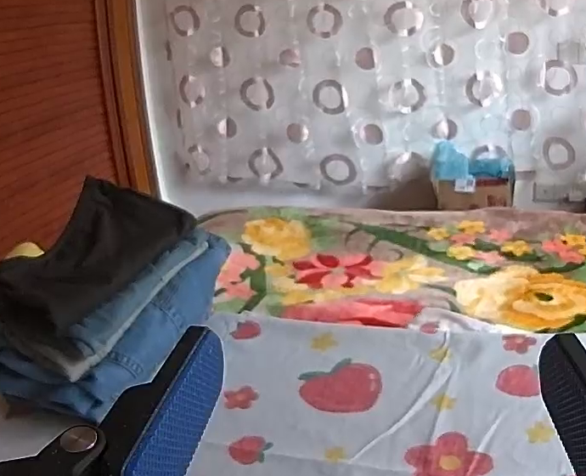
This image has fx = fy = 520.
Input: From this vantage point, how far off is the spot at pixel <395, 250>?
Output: The spot at pixel <395, 250> sits 1.360 m from the camera.
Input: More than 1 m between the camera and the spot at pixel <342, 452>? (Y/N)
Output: N
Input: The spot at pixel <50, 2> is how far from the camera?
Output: The range from the camera to the spot at pixel <50, 2> is 1.080 m.
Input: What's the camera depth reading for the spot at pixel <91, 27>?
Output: Seen from the camera, the spot at pixel <91, 27> lies at a depth of 1.245 m.
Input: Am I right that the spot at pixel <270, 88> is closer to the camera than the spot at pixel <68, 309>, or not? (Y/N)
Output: N
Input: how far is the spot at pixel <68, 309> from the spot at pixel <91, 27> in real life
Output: Measured in 3D, the distance from the spot at pixel <91, 27> to the spot at pixel <68, 309> is 1.081 m.
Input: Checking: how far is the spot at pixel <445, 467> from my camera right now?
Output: The camera sees the spot at pixel <445, 467> at a depth of 0.368 m.
